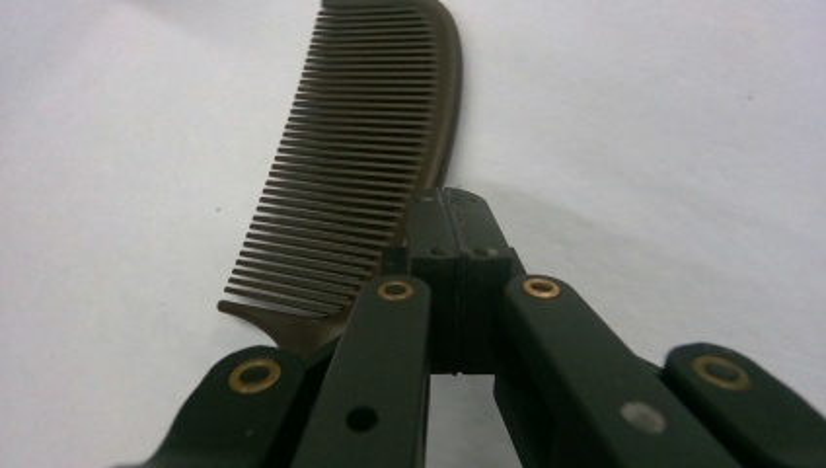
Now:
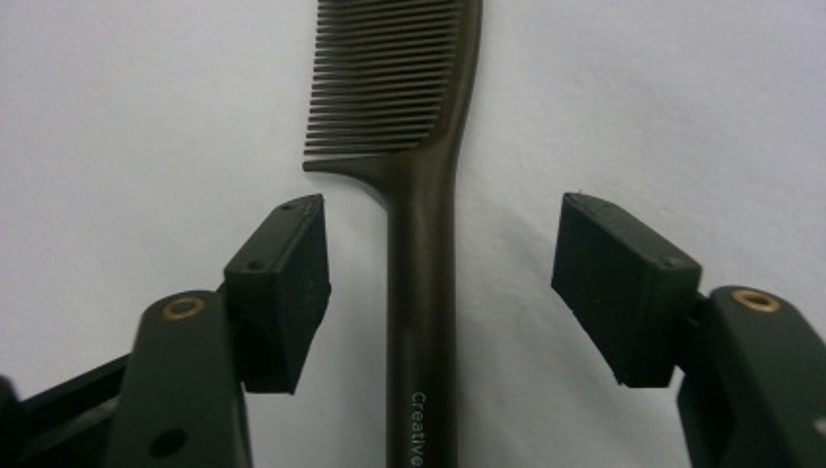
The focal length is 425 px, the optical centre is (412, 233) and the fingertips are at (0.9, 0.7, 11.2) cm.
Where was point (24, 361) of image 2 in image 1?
out of view
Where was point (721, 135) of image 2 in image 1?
[656, 234]
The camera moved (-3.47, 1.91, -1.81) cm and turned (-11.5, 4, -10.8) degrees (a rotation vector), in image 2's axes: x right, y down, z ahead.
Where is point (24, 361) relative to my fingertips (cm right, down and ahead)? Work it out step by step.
In image 1: out of view, so can't triangulate
Estimated depth ≈ 13.4 cm
Right of the camera = (x - centre x) * depth / focal length = (24 - 412) * 13.4 / 425 = -12.2 cm
Down from the camera = (y - centre y) * depth / focal length = (361 - 233) * 13.4 / 425 = 4.0 cm
Offset = (right, down, depth) - fingertips = (-12.2, 4.0, 13.4) - (0.9, 0.7, 11.2) = (-13.1, 3.3, 2.2) cm
Between the fingers? no
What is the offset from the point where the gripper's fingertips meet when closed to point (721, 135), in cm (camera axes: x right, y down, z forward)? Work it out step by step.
In image 1: (656, 234)
Lens distortion: small
With the camera's turn undone = (656, 234) rotated by (11.5, -4, 10.8) degrees = (624, 192)
Parallax in x = 624 - 721 = -97 px
Pixels from centre = 624 - 412 = 212 px
Depth = (focal length * move right - pixels from centre * move ahead) / parallax = (425 * (-3.47) - 212 * (-1.81)) / (-97) = (-1474.75 - (-383.72)) / (-97) = -1091.03 / (-97) = 11.2 cm
Right of the camera = (x - centre x) * depth / focal length = (721 - 412) * 11.2 / 425 = 8.1 cm
Down from the camera = (y - centre y) * depth / focal length = (135 - 233) * 11.2 / 425 = -2.6 cm
Offset = (right, down, depth) - fingertips = (8.1, -2.6, 11.2) - (0.9, 0.7, 11.2) = (7.2, -3.3, 0.0) cm
Between the fingers? no
